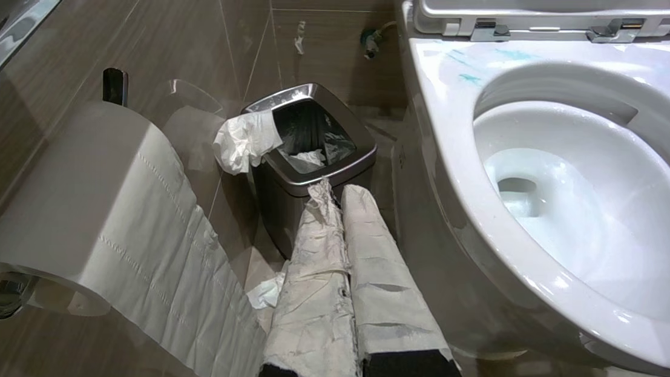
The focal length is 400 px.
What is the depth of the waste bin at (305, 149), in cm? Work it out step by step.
Actual size ≈ 21.9 cm
Endpoints: (256, 192), (350, 110)
Apparent size = sqrt((350 - 256)^2 + (192 - 110)^2) = 125 px
Depth = focal length * actual size / apparent size = 400 * 21.9 / 125 = 70.1 cm
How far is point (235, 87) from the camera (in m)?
0.695
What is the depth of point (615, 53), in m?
0.543
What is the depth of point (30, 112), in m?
0.249
